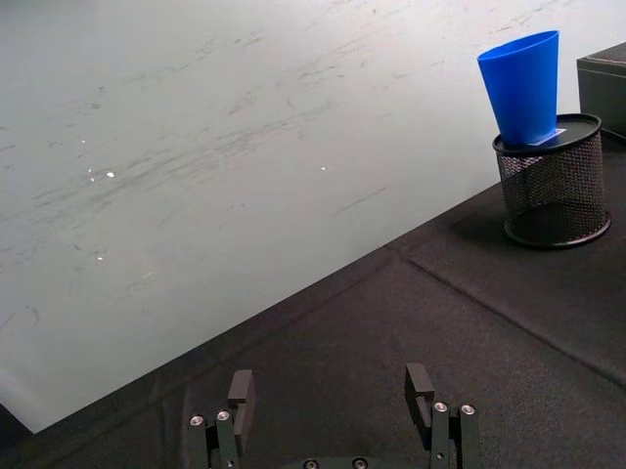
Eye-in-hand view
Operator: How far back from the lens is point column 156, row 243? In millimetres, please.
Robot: Its depth is about 652 millimetres.
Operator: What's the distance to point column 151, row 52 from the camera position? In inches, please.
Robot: Close to 22.2 inches.
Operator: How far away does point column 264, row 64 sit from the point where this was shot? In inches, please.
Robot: About 24.2 inches from the camera.
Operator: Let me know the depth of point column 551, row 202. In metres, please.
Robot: Roughly 0.338 metres from the viewpoint.
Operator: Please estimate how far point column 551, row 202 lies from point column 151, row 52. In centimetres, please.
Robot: Best guess: 55.6 centimetres.
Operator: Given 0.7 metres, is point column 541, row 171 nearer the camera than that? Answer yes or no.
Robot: yes
